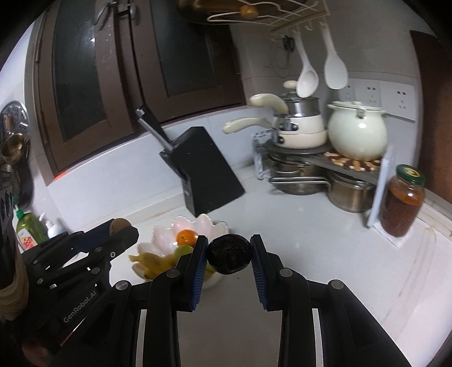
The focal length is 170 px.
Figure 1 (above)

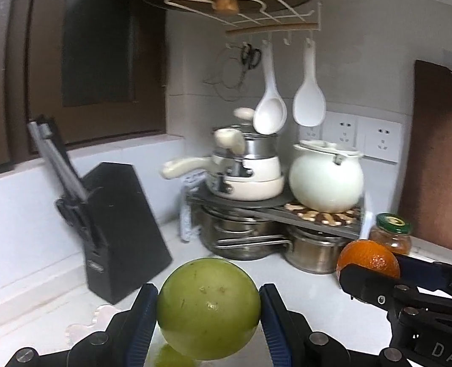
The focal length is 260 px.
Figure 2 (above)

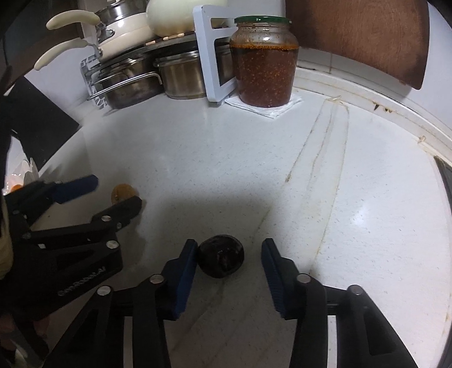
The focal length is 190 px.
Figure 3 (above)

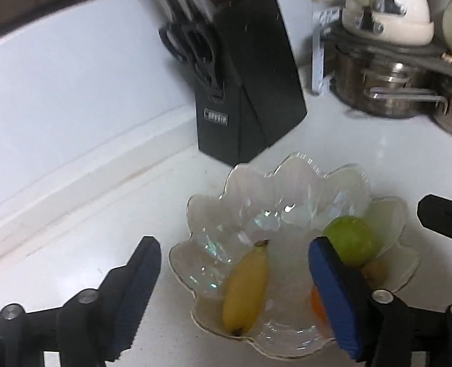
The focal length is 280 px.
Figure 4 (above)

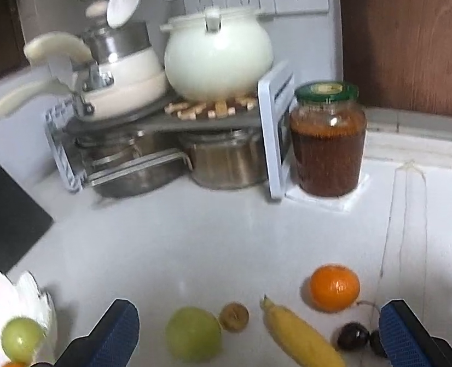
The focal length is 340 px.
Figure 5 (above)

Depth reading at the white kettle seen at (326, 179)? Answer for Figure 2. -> 0.459 meters.
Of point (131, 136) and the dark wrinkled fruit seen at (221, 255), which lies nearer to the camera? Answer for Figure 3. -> The dark wrinkled fruit seen at (221, 255).
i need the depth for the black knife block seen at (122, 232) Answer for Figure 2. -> 0.388 meters.
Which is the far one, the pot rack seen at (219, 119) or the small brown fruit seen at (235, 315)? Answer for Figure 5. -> The pot rack.
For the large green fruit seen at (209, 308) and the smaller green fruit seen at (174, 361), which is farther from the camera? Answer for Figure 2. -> The smaller green fruit.
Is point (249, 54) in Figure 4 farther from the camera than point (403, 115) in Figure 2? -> Nope.
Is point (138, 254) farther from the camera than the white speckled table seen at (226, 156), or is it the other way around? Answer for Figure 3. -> The white speckled table seen at (226, 156).
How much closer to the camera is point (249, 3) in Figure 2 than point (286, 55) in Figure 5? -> 0.131 meters.
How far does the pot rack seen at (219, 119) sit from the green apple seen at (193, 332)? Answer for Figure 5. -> 0.257 meters.
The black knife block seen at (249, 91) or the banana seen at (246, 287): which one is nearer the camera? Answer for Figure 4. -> The banana.
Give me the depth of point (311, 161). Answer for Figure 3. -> 0.180 meters.
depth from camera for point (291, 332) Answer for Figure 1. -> 0.043 meters.
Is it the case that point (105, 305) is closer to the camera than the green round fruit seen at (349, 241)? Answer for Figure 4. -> Yep.
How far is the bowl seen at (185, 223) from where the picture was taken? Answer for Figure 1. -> 0.376 meters.
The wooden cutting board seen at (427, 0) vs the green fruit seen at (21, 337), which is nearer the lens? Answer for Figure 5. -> The green fruit.
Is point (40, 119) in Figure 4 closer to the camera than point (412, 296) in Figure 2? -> Nope.
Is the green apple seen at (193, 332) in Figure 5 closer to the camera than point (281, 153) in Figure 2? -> Yep.
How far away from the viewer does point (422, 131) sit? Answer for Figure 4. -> 0.390 meters.
